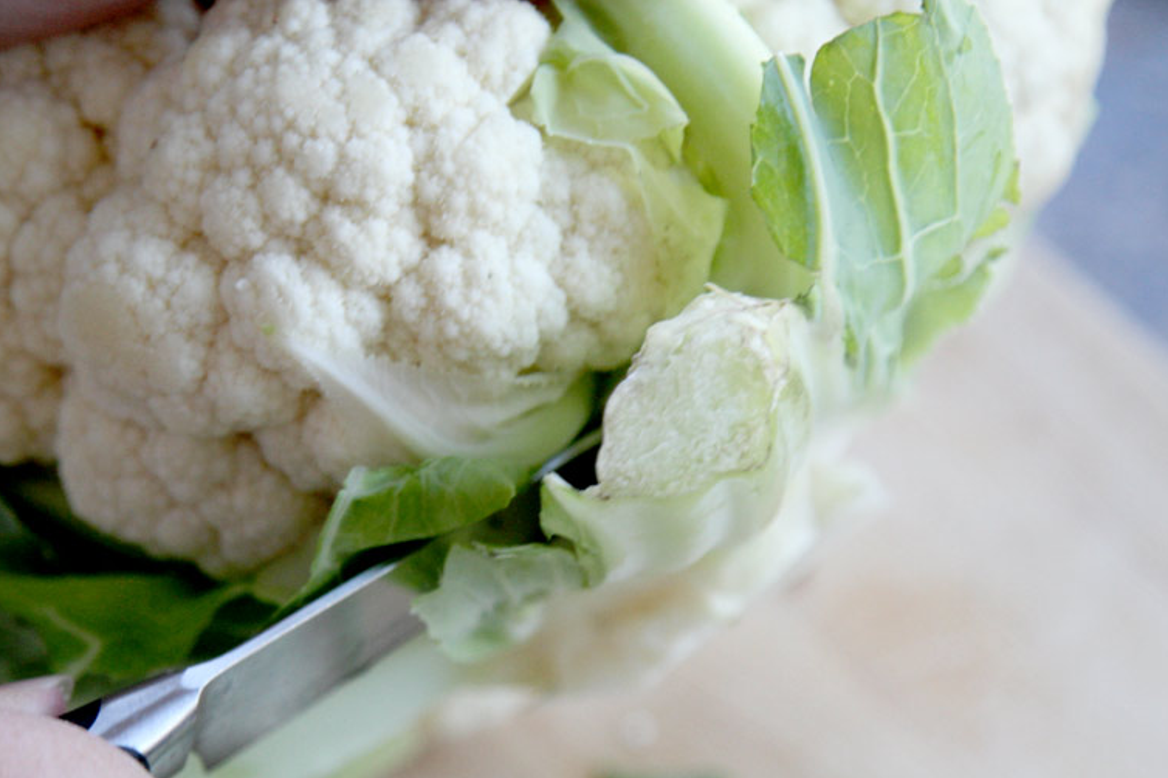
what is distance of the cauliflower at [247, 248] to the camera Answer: 0.335 m.
